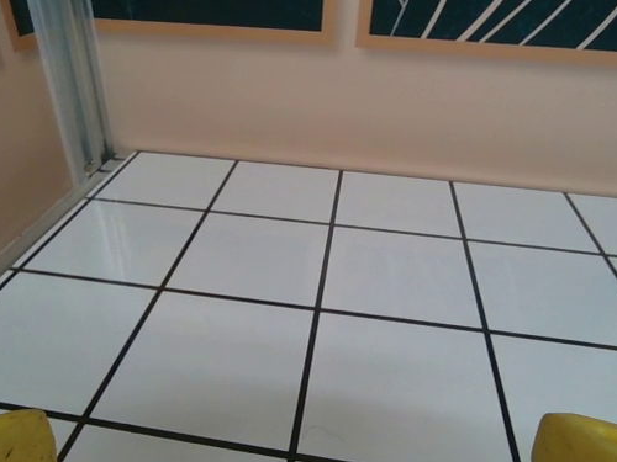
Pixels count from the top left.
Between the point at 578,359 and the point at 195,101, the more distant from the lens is the point at 195,101.
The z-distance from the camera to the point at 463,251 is fourteen inches.
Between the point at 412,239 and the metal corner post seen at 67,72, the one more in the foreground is the point at 412,239.
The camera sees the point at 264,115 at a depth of nineteen inches.
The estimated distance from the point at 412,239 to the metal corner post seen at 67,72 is fourteen inches.
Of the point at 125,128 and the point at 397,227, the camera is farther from the point at 125,128.
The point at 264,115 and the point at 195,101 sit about three inches from each other.
